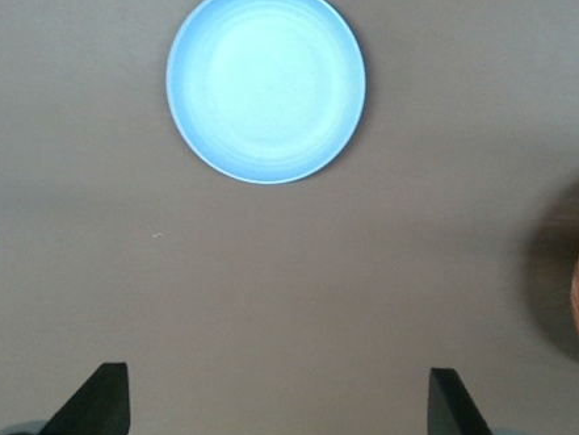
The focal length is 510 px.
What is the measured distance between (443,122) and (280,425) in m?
0.410

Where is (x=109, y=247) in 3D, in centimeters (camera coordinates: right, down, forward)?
(-20.7, 3.4, 59.7)

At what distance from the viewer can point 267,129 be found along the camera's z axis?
53.3 cm

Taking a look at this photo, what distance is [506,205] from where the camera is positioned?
1.751 feet

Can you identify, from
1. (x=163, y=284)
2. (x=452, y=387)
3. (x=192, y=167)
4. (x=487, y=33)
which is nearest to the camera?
(x=452, y=387)

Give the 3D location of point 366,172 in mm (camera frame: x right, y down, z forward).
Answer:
(83, -48, 541)

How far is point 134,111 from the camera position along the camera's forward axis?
551mm

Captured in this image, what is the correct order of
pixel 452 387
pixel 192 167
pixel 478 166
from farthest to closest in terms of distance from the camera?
1. pixel 192 167
2. pixel 478 166
3. pixel 452 387

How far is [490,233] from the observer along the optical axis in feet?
1.783

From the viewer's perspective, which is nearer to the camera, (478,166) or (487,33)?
(487,33)

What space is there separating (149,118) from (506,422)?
54.1 cm

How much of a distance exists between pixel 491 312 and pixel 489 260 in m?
0.061

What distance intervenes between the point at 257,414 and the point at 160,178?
0.312 meters

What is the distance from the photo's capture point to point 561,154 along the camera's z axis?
1.683ft

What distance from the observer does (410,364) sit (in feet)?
1.950

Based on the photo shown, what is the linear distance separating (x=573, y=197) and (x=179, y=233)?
0.430 metres

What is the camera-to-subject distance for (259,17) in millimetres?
503

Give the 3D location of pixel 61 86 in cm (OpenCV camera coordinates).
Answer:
(-24.6, -14.2, 55.3)

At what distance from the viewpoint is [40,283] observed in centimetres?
62.0

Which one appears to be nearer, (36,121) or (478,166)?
(478,166)

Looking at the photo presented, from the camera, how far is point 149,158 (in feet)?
1.850

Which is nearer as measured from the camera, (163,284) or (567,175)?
(567,175)

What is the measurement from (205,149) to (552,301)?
0.416 metres
